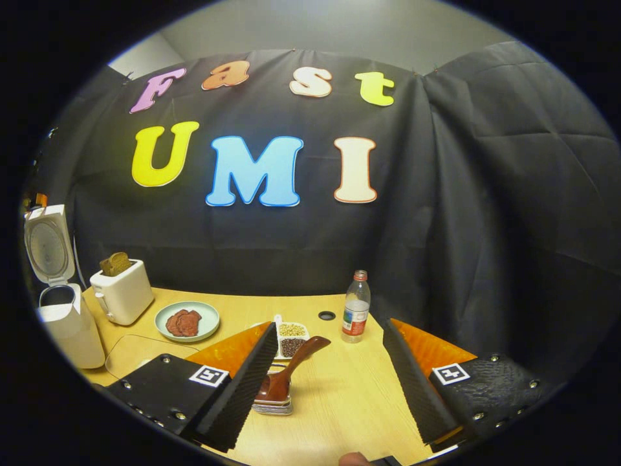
Q: Range to the spot at [237, 367]?
A: Somewhere near 7.6 centimeters.
Q: Range to the spot at [277, 195]?
A: Somewhere near 72.0 centimeters.
Q: Range to the spot at [297, 147]?
A: Somewhere near 70.4 centimeters.
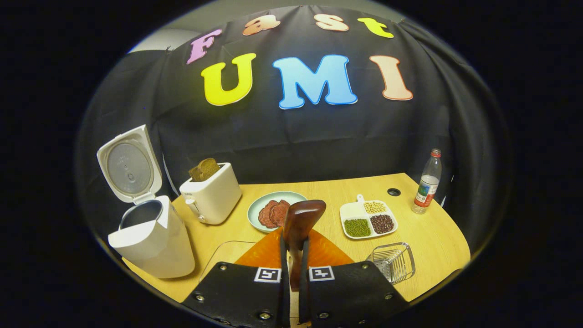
Q: Range to the spot at [209, 250]?
A: Somewhere near 30.4 centimeters.
Q: Range to the spot at [192, 86]?
A: Somewhere near 57.0 centimeters.
Q: Range to the spot at [390, 194]?
A: Somewhere near 44.4 centimeters.
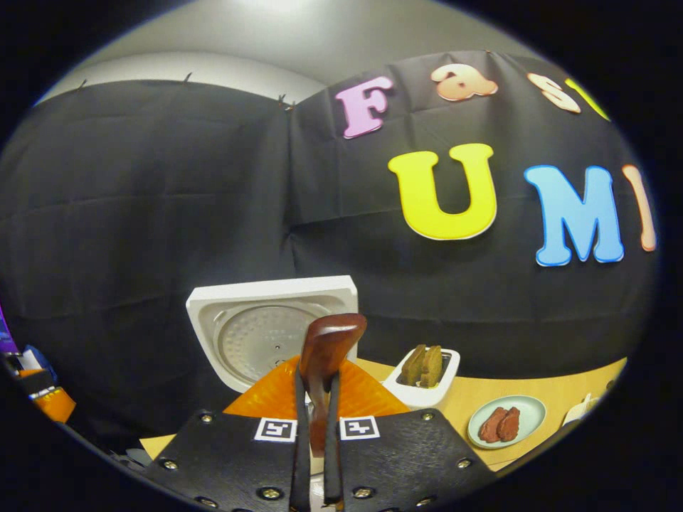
Q: Range to the spot at [234, 342]?
A: Somewhere near 29.4 centimeters.
Q: Range to the spot at [141, 360]?
A: Somewhere near 55.1 centimeters.
Q: Range to the spot at [149, 369]?
A: Somewhere near 56.6 centimeters.
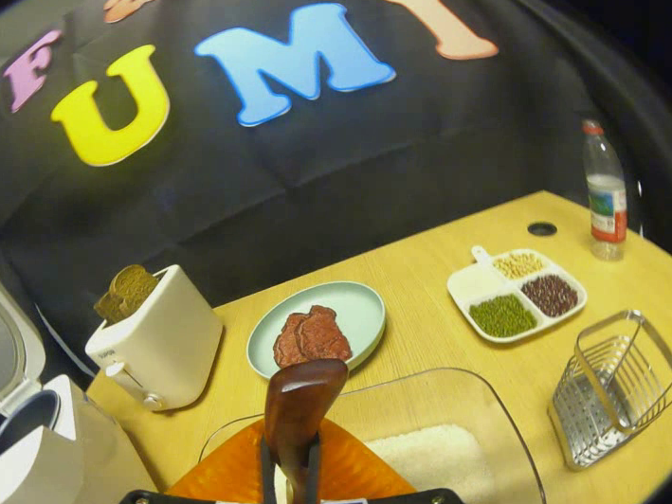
Q: Range to the spot at [401, 300]?
A: Somewhere near 43.8 centimeters.
Q: Range to the spot at [125, 426]?
A: Somewhere near 34.0 centimeters.
Q: Range to the spot at [263, 195]?
A: Somewhere near 61.1 centimeters.
